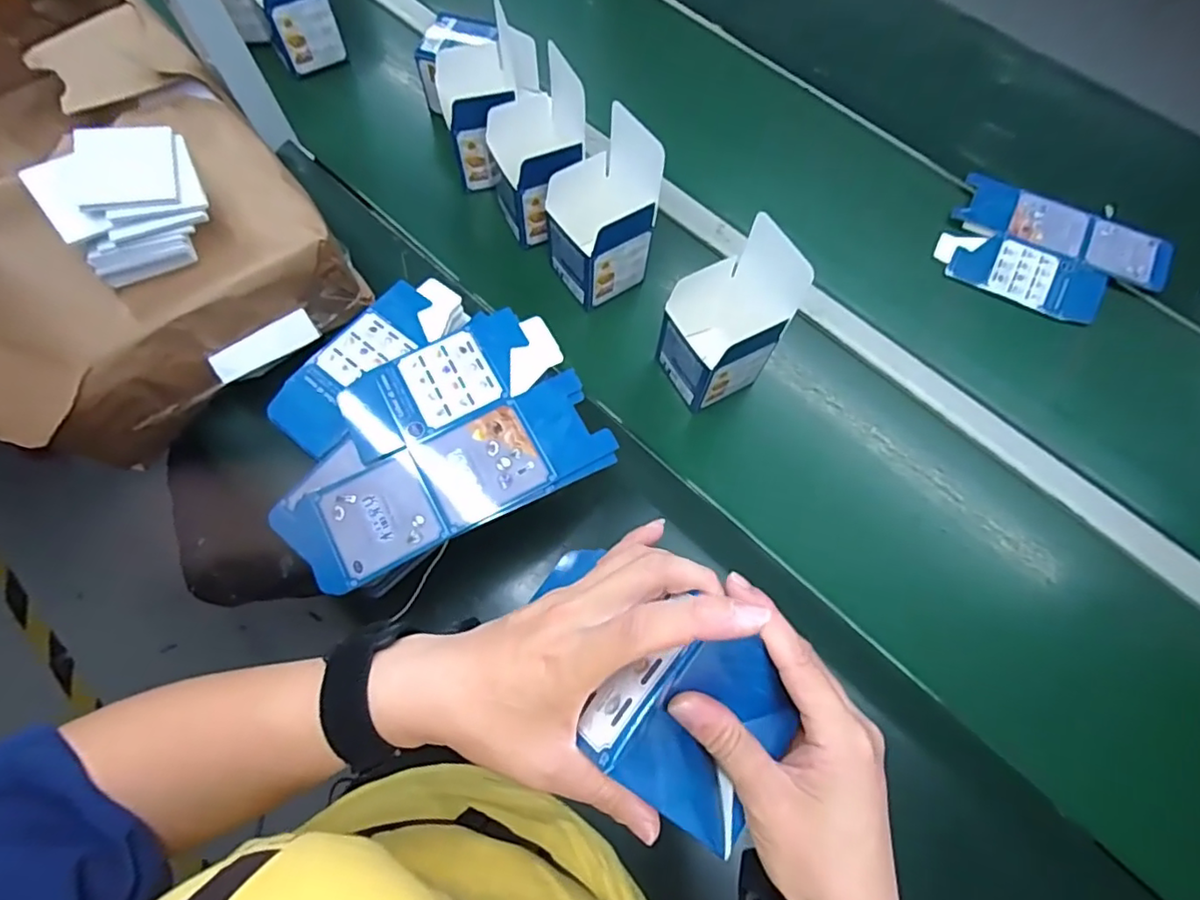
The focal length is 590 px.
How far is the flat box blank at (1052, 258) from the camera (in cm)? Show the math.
Opposite edges: (951, 212), (1160, 291)
Real span ≈ 26.4 cm
Span in pixels = √((1160 - 951)² + (291 - 212)²) = 223 px
Depth = focal length · real span / span in pixels = 590 · 26.4 / 223 = 69.8 cm
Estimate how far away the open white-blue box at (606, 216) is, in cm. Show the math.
Opposite edges: (619, 103), (584, 307)
Real span ≈ 21.9 cm
Span in pixels = √((619 - 584)² + (307 - 103)²) = 207 px
Depth = focal length · real span / span in pixels = 590 · 21.9 / 207 = 62.4 cm
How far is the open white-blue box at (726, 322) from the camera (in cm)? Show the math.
Opposite edges: (666, 374), (804, 257)
Real span ≈ 17.9 cm
Span in pixels = √((804 - 666)² + (374 - 257)²) = 181 px
Depth = focal length · real span / span in pixels = 590 · 17.9 / 181 = 58.3 cm
